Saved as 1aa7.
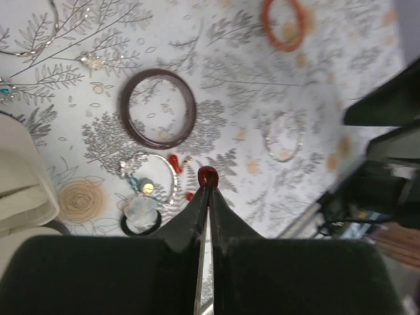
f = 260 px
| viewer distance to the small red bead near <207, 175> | 5.6 in. |
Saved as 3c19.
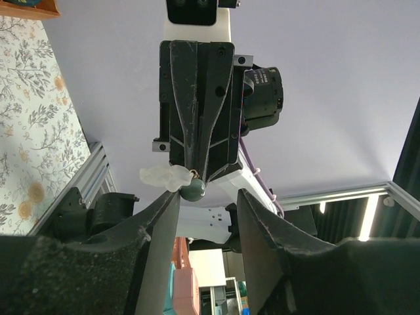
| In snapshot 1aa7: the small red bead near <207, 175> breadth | 0.4 in. |
